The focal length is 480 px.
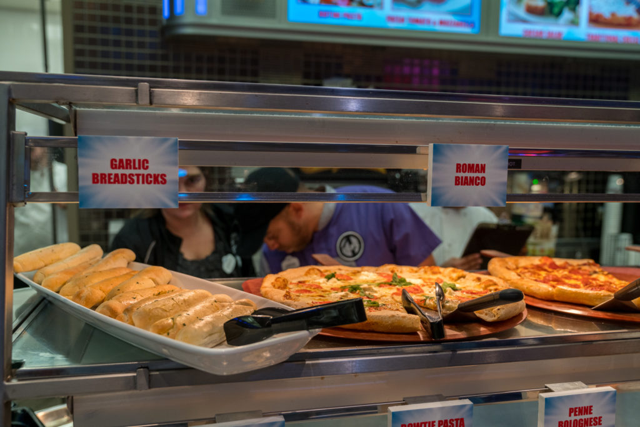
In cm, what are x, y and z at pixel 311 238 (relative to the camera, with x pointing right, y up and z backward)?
(-5, -15, -288)

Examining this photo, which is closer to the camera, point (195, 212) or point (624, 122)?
point (624, 122)

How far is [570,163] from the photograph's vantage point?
1.16 meters

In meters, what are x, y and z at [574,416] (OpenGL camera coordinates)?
(0.56, -0.44, -1.05)

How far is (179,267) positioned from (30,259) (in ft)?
5.17

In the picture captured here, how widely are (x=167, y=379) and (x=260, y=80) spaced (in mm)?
2876

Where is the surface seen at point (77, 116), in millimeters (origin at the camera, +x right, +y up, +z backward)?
(-500, 200, -985)

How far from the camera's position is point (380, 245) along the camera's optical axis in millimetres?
2914

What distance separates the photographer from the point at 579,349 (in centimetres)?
106

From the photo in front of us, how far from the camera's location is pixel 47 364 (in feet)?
2.94

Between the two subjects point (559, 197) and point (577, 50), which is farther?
point (577, 50)

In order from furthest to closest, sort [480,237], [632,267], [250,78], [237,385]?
[250,78], [480,237], [632,267], [237,385]

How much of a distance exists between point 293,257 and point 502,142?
75.4 inches

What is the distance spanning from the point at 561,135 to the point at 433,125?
1.09ft

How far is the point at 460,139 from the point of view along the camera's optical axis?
1125 mm

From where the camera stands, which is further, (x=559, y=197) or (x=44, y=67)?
(x=44, y=67)

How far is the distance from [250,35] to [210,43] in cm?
39

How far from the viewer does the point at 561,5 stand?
10.8 ft

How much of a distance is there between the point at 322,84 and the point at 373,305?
2507mm

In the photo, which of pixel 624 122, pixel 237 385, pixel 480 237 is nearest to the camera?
pixel 237 385

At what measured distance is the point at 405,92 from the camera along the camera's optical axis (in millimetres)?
1042

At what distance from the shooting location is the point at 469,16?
322cm

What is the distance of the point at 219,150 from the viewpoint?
3.15 feet
